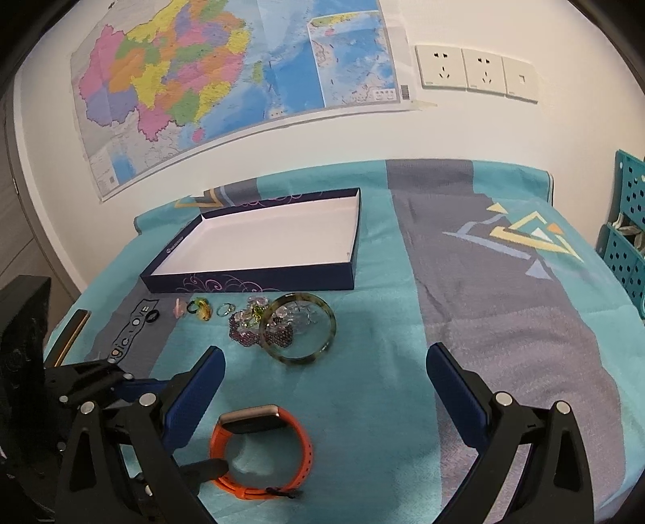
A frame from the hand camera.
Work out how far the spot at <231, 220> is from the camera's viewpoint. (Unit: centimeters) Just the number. 41.4
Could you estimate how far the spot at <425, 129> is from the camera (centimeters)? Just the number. 36.1
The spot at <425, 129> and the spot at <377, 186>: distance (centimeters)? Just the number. 14.6
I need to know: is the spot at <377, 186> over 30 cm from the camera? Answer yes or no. Yes
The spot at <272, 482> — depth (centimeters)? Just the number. 11.3
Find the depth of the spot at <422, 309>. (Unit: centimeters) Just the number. 19.6
